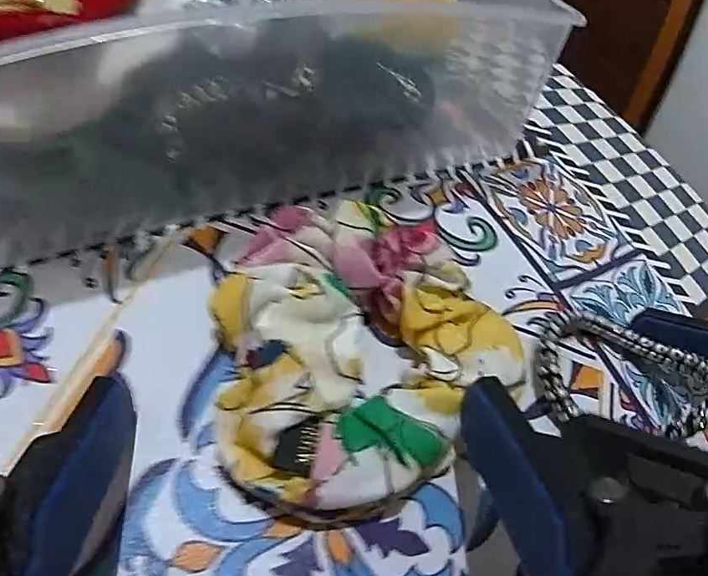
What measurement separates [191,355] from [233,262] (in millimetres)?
35

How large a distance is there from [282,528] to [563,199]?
17.6 cm

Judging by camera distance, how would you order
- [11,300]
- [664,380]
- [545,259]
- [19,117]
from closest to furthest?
1. [19,117]
2. [11,300]
3. [664,380]
4. [545,259]

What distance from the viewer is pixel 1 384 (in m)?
0.11

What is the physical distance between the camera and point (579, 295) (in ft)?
0.57

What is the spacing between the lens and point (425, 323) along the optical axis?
0.445ft

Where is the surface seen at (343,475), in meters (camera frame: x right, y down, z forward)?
(-0.001, 0.039, 0.103)

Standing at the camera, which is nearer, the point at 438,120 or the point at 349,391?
the point at 349,391

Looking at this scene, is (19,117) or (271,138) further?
(271,138)

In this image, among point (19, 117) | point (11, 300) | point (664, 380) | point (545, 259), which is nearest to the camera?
point (19, 117)

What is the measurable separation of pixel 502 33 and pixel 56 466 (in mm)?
169

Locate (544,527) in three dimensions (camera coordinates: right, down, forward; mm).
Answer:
(32, 39, 74)

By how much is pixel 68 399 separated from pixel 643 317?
0.18 metres

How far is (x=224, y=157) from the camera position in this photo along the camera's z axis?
143 mm

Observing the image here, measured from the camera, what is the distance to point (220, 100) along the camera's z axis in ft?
0.41

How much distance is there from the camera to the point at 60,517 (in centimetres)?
6.7

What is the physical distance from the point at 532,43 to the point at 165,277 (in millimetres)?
147

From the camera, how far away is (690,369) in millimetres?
149

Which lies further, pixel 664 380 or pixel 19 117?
pixel 664 380

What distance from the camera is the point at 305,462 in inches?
4.10

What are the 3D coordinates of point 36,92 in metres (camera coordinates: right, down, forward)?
(-0.072, -0.044, 0.095)

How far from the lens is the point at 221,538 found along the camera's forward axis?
105 mm

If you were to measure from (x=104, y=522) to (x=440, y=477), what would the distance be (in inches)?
3.25
